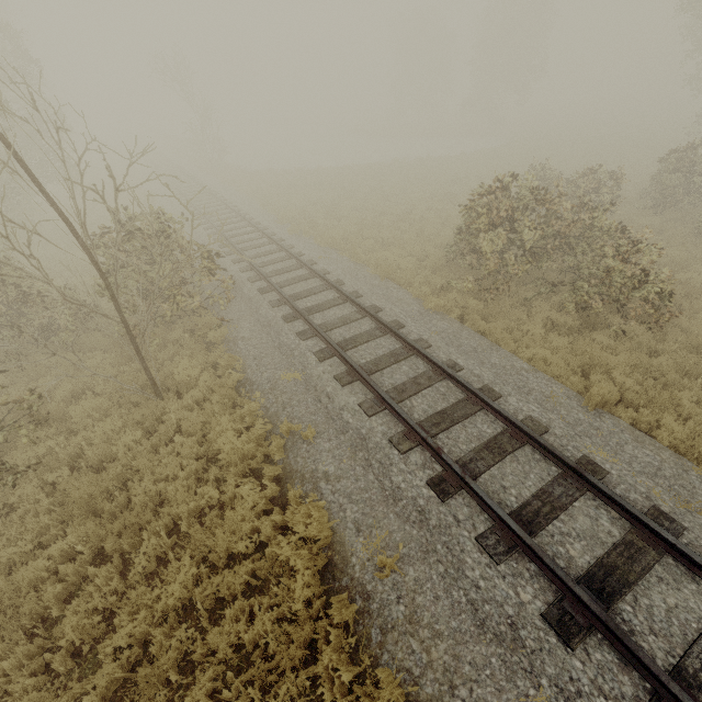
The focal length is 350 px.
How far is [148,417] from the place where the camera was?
7652 mm

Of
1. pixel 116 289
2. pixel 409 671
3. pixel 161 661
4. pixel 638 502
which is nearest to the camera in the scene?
pixel 409 671

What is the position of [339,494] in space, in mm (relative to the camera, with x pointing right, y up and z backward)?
(-189, -2350, -5762)

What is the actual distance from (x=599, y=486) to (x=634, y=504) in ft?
1.86

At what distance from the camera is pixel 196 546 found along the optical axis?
5.38 m

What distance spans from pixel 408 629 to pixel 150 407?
6493mm

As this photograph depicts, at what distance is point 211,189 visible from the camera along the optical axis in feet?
78.4

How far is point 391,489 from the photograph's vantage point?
18.8 ft

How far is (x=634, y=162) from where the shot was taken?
2350cm

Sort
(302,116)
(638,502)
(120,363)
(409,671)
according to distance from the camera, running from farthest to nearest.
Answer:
(302,116) → (120,363) → (638,502) → (409,671)

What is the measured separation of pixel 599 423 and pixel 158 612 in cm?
776

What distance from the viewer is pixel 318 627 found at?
179 inches

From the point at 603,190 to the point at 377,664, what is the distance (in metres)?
16.8

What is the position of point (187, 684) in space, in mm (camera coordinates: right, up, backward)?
(-2069, -4215, -4430)

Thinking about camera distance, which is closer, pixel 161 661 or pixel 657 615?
pixel 657 615

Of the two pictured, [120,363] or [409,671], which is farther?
[120,363]

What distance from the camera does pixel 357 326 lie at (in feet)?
30.8

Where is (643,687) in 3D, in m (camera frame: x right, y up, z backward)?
(3.05, -3.51, -3.66)

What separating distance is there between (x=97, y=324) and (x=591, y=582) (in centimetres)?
1268

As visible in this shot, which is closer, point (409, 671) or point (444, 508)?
point (409, 671)
